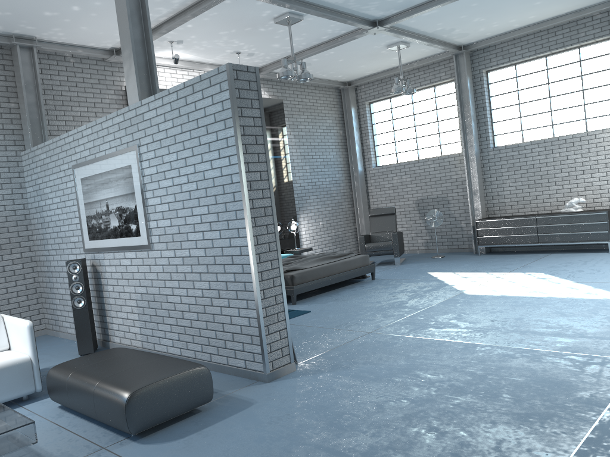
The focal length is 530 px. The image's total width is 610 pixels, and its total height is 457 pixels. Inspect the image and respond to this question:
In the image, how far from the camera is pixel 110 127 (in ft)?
17.7

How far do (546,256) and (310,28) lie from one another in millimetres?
5381

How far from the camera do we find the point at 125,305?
5600 mm

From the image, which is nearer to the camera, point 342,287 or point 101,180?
point 101,180

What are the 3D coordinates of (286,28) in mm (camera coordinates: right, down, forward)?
(-273, -2998, 7924)

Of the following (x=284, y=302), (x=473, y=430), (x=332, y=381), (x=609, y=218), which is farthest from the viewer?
(x=609, y=218)

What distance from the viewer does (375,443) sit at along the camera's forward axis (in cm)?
293

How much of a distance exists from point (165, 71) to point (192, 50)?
2.36 feet

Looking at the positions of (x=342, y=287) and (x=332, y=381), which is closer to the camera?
(x=332, y=381)

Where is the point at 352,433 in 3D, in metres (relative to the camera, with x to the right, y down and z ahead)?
(0.28, 1.20, 3.08)

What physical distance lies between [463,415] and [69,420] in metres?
2.75

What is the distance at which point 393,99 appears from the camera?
11746 millimetres

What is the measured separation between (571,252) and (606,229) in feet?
2.49

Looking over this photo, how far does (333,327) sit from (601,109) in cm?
654

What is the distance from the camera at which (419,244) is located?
11.5 m

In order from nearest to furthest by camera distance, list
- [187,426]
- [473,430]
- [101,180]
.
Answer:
[473,430], [187,426], [101,180]

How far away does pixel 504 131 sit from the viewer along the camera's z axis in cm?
1015

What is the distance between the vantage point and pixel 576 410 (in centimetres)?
303

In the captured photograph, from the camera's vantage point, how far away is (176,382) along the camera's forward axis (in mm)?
3521

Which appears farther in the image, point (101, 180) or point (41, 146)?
point (41, 146)

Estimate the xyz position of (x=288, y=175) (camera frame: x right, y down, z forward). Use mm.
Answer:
(-329, -1058, 10606)

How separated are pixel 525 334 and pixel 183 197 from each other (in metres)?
3.23

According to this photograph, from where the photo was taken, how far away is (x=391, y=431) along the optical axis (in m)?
3.05
